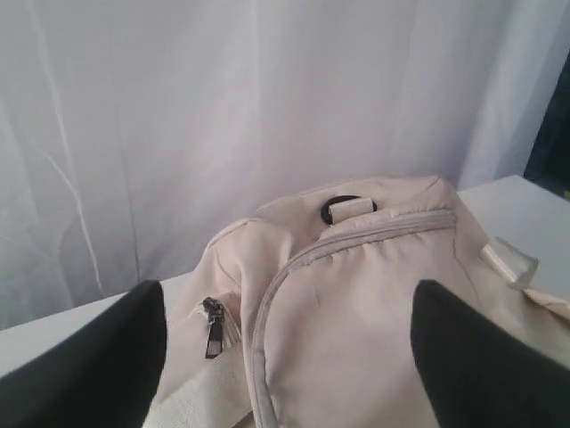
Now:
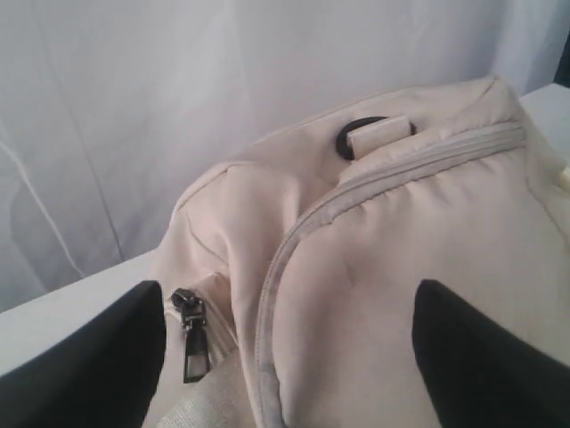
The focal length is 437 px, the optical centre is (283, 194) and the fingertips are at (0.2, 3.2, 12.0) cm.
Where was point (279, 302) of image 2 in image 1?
[271, 311]
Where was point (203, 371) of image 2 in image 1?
[218, 352]
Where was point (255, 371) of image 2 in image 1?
[251, 352]
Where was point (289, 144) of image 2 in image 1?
[289, 209]
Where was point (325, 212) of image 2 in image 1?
[306, 257]
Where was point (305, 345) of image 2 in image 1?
[285, 338]
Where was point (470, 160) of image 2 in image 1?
[409, 233]
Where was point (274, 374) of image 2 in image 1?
[263, 354]
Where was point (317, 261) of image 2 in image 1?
[298, 288]
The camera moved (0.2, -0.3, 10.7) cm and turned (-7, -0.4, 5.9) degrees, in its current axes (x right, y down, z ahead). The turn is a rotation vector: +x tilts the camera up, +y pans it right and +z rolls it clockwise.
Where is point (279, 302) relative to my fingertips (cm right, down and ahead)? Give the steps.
In image 1: (271, 311)
Lens distortion: small
Corrected for the turn = (271, 311) rotated by (7, 0.4, -5.9) degrees = (283, 256)
Parallax in y = 256 − 302 = -46 px
Pixels from centre = 256 − 194 = 62 px
Depth = (focal length × move down − pixels from centre × move ahead) / parallax = (437 × (-0.3) − 62 × 10.7) / (-46) = (-131.1 − 663.4) / (-46) = -794.5 / (-46) = 17.3 cm
Right of the camera = (x − centre x) × depth / focal length = (279 − 283) × 17.3 / 437 = -0.2 cm
Down from the camera = (y − centre y) × depth / focal length = (302 − 194) × 17.3 / 437 = 4.3 cm
Offset = (right, down, depth) − fingertips = (-0.2, 4.3, 17.3) − (0.2, 3.2, 12.0) = (-0.4, 1.1, 5.3) cm
Between the fingers? no
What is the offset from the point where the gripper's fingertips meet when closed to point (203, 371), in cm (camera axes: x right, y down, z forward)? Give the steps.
In image 1: (218, 352)
Lens distortion: small
Corrected for the turn = (218, 352) rotated by (7, 0.4, -5.9) degrees = (237, 299)
Parallax in y = 299 − 371 = -72 px
Pixels from centre = 299 − 194 = 105 px
Depth = (focal length × move down − pixels from centre × move ahead) / parallax = (437 × (-0.3) − 105 × 10.7) / (-72) = (-131.1 − 1123.5) / (-72) = -1254.6 / (-72) = 17.4 cm
Right of the camera = (x − centre x) × depth / focal length = (203 − 283) × 17.4 / 437 = -3.2 cm
Down from the camera = (y − centre y) × depth / focal length = (371 − 194) × 17.4 / 437 = 7.0 cm
Offset = (right, down, depth) − fingertips = (-3.2, 7.0, 17.4) − (0.2, 3.2, 12.0) = (-3.4, 3.8, 5.4) cm
Between the fingers? no
